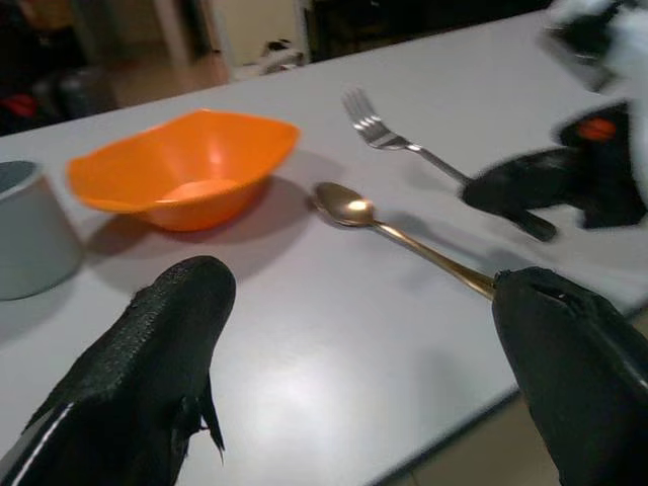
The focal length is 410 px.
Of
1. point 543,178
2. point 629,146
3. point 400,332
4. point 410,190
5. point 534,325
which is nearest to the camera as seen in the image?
point 534,325

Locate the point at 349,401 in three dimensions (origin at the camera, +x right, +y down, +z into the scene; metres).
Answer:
(0.011, 0.079, 0.212)

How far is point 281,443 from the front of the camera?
19.7cm

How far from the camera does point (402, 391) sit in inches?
8.43

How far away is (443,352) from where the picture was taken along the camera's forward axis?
9.05 inches

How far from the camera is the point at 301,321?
259 mm

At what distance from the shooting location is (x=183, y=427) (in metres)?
0.073

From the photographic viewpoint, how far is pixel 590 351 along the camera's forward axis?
0.065m

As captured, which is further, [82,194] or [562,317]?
[82,194]

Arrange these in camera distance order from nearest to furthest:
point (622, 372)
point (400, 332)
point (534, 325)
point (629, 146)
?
point (622, 372) → point (534, 325) → point (629, 146) → point (400, 332)

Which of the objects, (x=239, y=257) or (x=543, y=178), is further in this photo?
(x=239, y=257)

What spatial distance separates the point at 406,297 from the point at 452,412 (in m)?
0.081

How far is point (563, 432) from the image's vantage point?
0.071 metres

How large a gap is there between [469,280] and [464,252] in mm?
31

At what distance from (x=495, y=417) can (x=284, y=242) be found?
0.191 m

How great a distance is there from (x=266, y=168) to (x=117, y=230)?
0.156 m

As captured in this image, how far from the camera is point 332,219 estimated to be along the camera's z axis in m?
0.338

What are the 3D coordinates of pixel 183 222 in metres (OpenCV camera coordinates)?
(-0.110, -0.019, 0.315)

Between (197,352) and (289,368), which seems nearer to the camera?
(197,352)

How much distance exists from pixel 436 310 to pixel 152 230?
0.811 ft

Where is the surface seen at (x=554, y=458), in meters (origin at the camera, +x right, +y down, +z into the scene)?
(0.041, 0.038, 0.075)

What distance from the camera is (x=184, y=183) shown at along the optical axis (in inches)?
15.90

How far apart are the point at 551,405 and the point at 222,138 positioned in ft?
1.288
